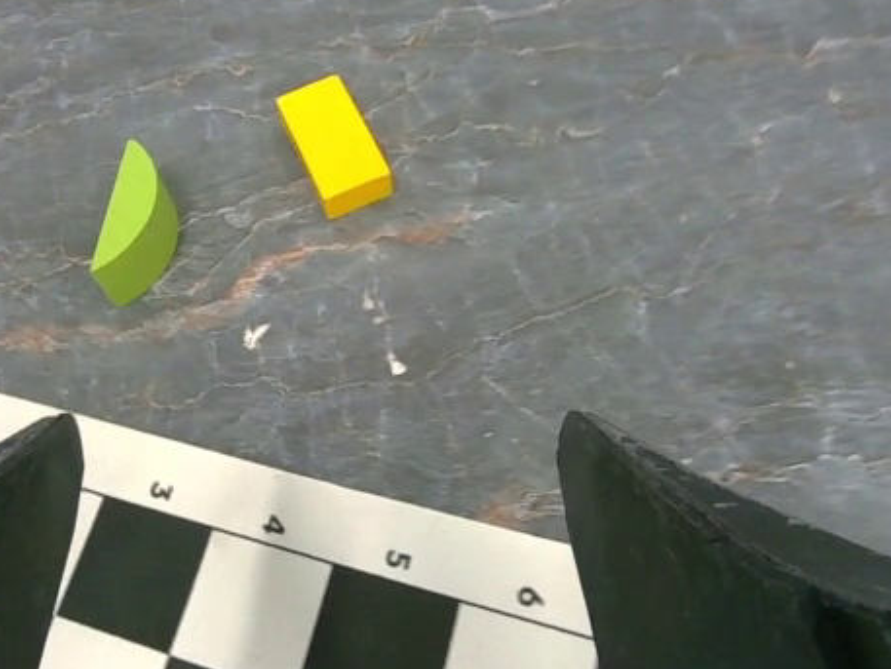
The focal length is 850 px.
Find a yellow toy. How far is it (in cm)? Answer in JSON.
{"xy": [349, 172], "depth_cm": 28.4}
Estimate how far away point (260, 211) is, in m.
0.30
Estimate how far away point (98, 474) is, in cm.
26.0
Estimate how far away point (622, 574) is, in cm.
11.8
